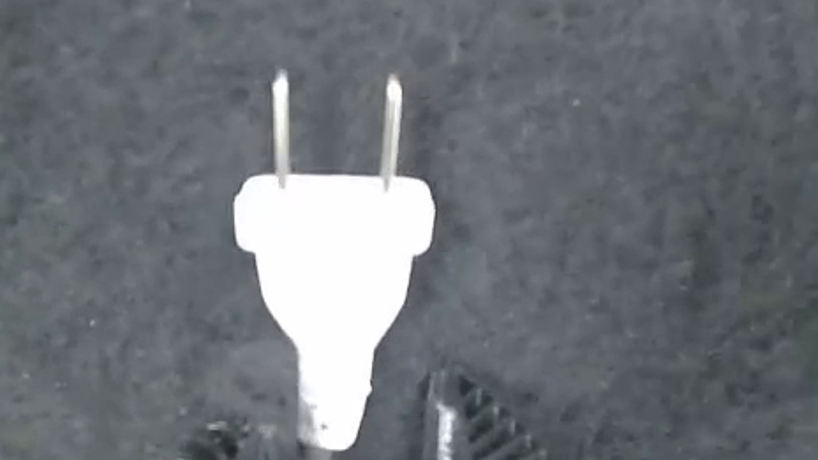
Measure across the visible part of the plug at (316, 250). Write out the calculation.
True span: about 2.5 cm
Edges: (234, 223), (408, 280)
Span in pixels = sqrt((408 - 234)^2 + (280 - 223)^2) = 183 px
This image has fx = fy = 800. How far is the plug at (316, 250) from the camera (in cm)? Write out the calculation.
Depth = focal length * true span / span in pixels = 800 * 2.5 / 183 = 10.9 cm
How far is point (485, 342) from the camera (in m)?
0.117
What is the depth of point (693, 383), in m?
0.122
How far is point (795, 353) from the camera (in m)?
0.122
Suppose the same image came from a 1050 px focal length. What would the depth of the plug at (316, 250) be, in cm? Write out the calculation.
Depth = focal length * true span / span in pixels = 1050 * 2.5 / 183 = 14.3 cm
